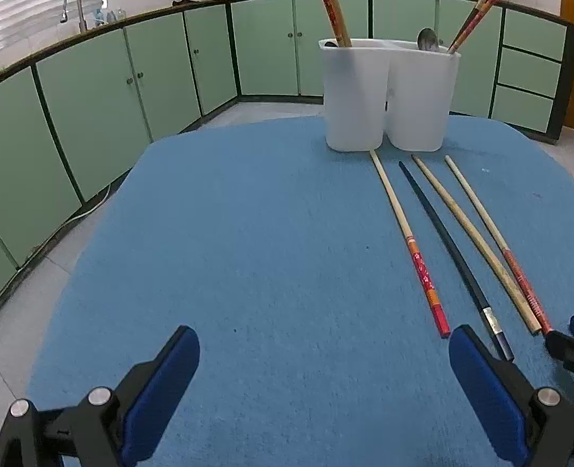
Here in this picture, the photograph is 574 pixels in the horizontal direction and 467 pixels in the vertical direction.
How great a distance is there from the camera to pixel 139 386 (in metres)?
0.077

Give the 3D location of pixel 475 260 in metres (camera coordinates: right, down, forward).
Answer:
(0.141, 0.020, 0.215)

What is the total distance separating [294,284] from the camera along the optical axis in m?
0.222

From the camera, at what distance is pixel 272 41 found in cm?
181.2

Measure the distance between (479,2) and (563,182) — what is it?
233 millimetres

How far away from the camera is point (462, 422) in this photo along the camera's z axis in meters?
0.131

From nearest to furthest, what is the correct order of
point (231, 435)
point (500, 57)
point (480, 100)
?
point (231, 435) → point (500, 57) → point (480, 100)

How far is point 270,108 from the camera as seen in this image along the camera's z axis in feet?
6.597

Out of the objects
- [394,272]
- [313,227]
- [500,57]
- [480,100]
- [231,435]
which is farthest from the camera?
[480,100]

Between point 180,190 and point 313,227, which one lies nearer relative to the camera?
point 313,227

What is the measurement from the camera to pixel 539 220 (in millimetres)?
238

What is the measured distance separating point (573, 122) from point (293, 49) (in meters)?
2.110

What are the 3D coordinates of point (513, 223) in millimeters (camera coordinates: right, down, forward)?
(202, -10, 240)

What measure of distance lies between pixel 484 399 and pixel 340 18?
11.82 inches

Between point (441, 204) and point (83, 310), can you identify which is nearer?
point (83, 310)

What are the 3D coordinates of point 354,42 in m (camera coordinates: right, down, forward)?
(0.072, -0.223, 0.325)

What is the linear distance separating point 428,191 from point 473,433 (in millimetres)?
223

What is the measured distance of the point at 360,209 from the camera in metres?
0.276

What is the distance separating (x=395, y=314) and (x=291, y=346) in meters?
0.068

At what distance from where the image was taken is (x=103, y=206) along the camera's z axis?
1323 mm

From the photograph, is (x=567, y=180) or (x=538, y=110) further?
(x=538, y=110)

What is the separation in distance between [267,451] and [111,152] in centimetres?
153.3

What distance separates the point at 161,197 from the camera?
33.3 centimetres
